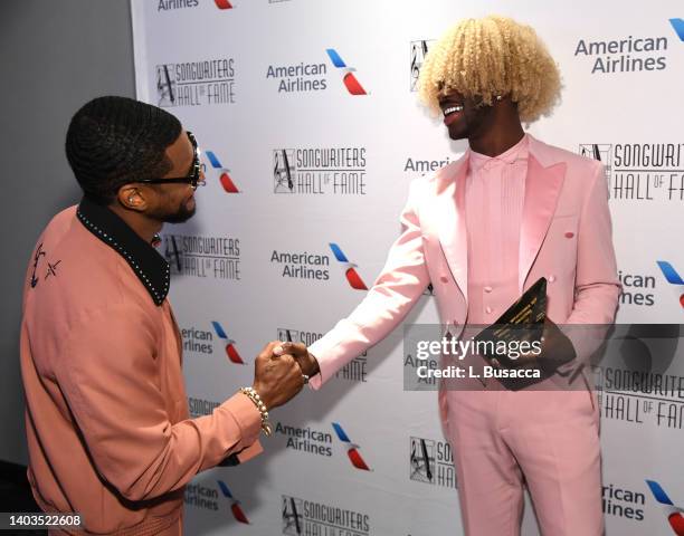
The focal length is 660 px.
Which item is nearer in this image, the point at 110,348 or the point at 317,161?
the point at 110,348

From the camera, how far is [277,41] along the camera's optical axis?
258 cm

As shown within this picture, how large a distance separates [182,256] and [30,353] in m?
1.44

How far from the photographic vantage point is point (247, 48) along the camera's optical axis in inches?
105

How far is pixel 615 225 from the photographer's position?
208cm

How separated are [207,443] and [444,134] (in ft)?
4.39

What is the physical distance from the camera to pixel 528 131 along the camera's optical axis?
216 cm

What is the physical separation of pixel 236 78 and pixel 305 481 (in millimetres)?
1714

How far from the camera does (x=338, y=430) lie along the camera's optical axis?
2.72m

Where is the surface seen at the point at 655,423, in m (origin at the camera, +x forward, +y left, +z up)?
(2.12, -1.00, -0.50)

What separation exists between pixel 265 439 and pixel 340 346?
109 centimetres

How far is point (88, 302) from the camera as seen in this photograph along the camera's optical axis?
1.40 meters

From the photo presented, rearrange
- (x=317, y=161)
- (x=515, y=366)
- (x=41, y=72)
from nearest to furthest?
(x=515, y=366)
(x=317, y=161)
(x=41, y=72)

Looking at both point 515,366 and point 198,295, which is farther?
point 198,295

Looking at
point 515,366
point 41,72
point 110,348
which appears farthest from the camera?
point 41,72

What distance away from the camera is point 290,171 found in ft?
8.68

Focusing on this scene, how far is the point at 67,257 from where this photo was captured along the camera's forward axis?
1.49m

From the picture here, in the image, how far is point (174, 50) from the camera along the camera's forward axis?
2861 millimetres

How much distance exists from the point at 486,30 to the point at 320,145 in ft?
3.05

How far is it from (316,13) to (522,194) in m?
1.17

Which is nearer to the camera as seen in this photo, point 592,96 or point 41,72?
point 592,96

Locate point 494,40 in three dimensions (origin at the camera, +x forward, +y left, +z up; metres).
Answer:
(1.76, -0.40, 0.60)

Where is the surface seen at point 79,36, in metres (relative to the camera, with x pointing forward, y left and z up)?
(3.08, 1.22, 1.08)
